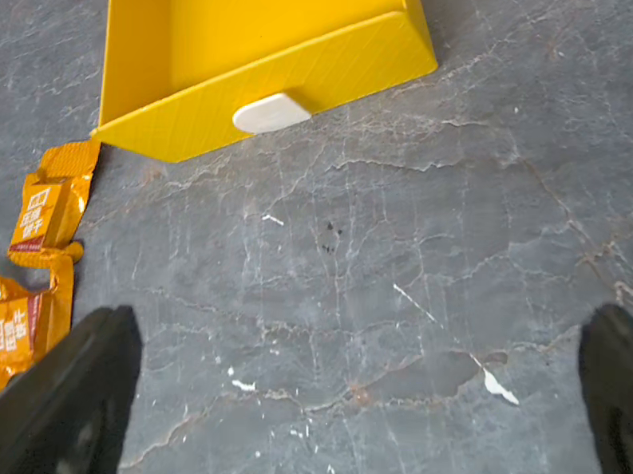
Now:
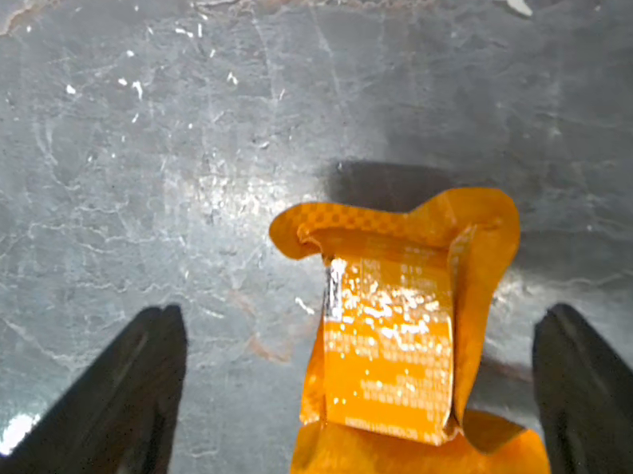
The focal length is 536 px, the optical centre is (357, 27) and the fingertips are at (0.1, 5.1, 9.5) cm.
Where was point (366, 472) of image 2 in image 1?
out of view
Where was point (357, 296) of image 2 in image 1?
out of view
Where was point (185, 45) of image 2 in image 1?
[297, 444]
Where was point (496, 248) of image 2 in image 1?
out of view
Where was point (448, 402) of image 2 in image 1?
out of view
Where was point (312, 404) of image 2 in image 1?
out of view
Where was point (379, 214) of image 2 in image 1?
out of view
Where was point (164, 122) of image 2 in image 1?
out of view
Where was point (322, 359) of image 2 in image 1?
out of view
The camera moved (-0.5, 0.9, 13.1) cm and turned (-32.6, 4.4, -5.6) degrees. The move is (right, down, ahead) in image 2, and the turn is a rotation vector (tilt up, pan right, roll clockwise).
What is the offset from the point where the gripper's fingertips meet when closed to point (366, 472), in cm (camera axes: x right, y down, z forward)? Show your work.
Match in image 1: out of view, so can't triangulate
Depth by eye ≈ 13.4 cm
Right of the camera ≈ 0.2 cm
Down from the camera ≈ 10.4 cm
From the fingertips = (right, down, depth) − fingertips = (0.2, 10.4, 13.4) − (0.1, 5.1, 9.5) = (0.1, 5.3, 3.9) cm
Would the fingertips close on that exact spot? no
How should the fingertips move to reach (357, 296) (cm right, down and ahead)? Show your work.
Match in image 1: out of view, so can't triangulate
Depth by eye ≈ 13.3 cm
Right of the camera ≈ 0.0 cm
Down from the camera ≈ 6.2 cm
From the fingertips = (right, down, depth) − fingertips = (0.0, 6.2, 13.3) − (0.1, 5.1, 9.5) = (-0.1, 1.1, 3.8) cm
Would the fingertips close on that exact spot? no
